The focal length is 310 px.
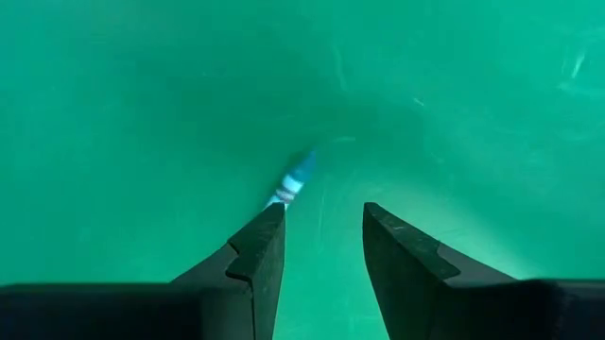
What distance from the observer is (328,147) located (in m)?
0.13

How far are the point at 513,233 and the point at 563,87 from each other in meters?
0.07

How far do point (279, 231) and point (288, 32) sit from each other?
78 millimetres

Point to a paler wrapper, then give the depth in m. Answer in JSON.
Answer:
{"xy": [295, 179], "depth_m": 0.137}

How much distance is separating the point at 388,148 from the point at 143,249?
0.407 ft

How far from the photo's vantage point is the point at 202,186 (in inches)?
5.43

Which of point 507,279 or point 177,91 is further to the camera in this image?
point 177,91

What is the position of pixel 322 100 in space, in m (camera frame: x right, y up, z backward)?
(0.009, 0.028, -0.127)

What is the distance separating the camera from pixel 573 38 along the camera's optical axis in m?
0.12

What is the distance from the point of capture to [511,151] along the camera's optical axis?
0.444ft

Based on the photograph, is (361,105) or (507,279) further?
(361,105)

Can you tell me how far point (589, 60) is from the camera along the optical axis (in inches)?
4.89

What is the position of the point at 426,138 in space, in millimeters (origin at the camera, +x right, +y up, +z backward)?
(54, 13, -133)

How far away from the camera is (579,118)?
131 millimetres

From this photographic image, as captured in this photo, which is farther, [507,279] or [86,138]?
[86,138]

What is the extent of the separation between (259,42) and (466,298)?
0.355 ft

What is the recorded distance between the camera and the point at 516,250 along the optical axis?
0.15 metres

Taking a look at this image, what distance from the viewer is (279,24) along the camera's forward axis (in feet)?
0.39
